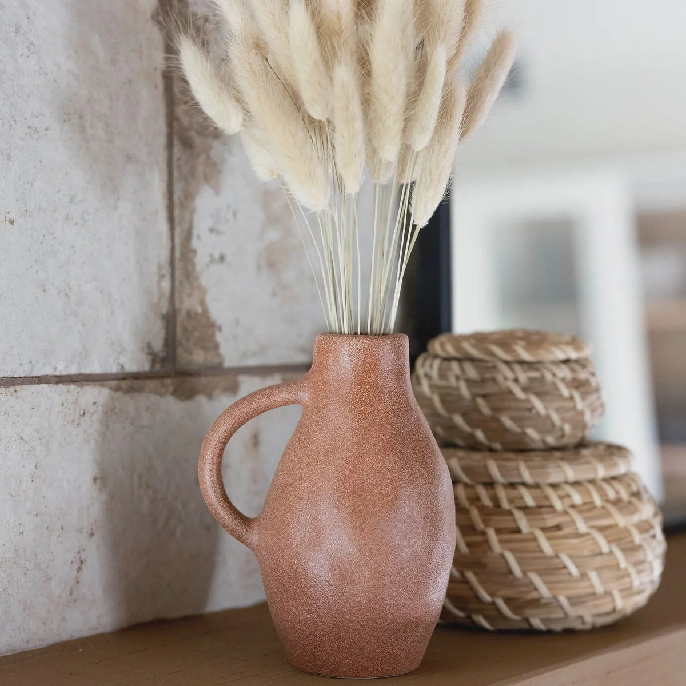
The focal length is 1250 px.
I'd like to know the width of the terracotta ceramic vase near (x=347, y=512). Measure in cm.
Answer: 12.2 cm
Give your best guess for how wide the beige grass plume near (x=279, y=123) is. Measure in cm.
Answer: 2.4 cm
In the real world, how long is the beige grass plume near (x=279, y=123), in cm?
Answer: 9.6 cm
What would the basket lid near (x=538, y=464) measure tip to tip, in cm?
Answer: 10.9 cm
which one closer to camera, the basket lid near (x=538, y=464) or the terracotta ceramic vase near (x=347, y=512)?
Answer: the terracotta ceramic vase
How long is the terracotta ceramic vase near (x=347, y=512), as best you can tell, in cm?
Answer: 17.7 cm
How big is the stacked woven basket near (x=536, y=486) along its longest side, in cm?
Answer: 18.4 cm
